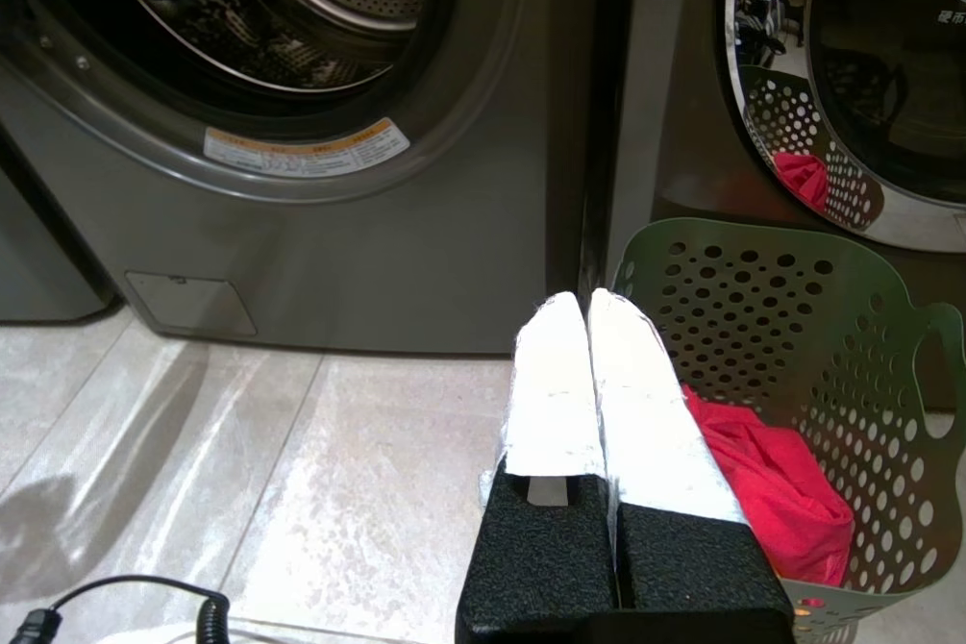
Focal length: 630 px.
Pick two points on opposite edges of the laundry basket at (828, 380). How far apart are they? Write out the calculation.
Physical span ≈ 36.8 cm
Edge pixels: (747, 225), (934, 582)
Apparent span = √((934 − 747)² + (582 − 225)²) = 403 px
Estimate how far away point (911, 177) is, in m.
0.596
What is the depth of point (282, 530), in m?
0.756
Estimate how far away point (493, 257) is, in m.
0.775
